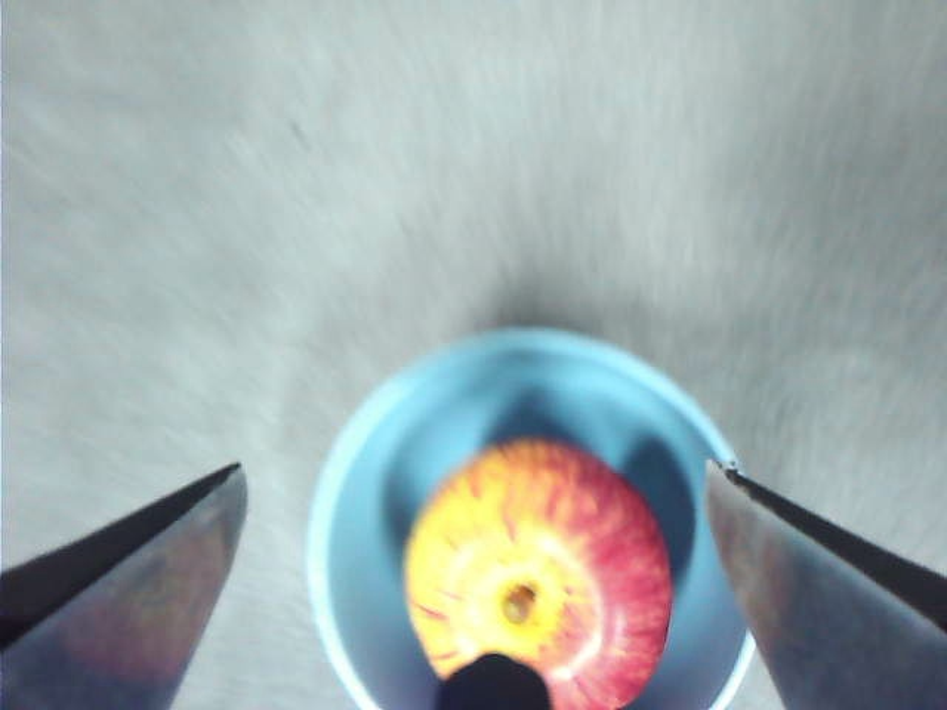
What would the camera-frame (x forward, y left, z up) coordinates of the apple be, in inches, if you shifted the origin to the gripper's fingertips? (1.4, -0.6, -1.1)
